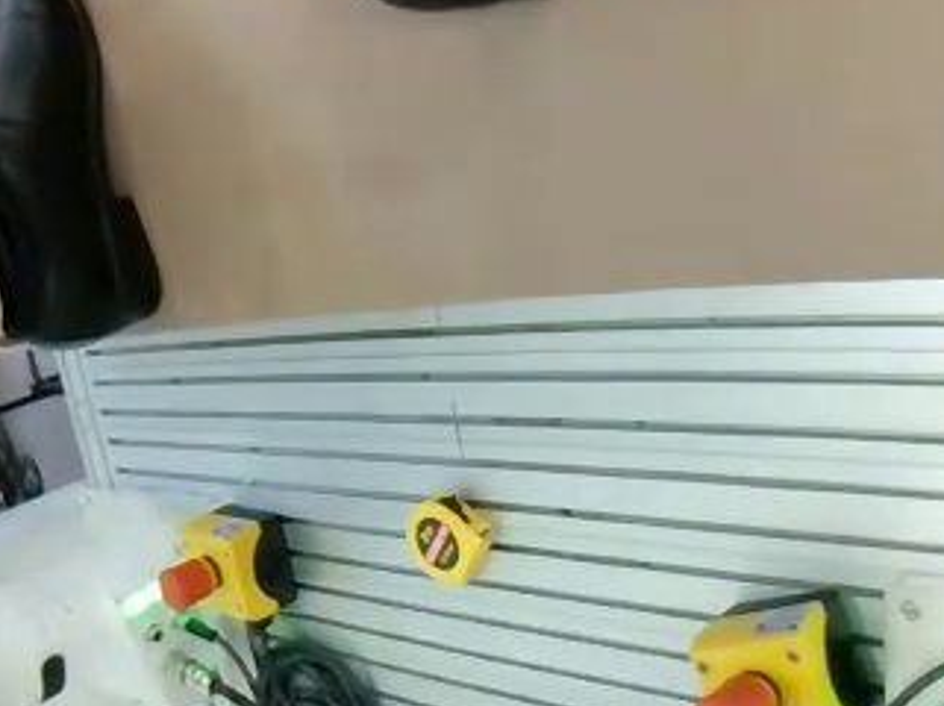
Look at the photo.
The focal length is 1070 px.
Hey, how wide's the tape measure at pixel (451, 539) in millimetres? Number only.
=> 61
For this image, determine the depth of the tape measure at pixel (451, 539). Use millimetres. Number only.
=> 730
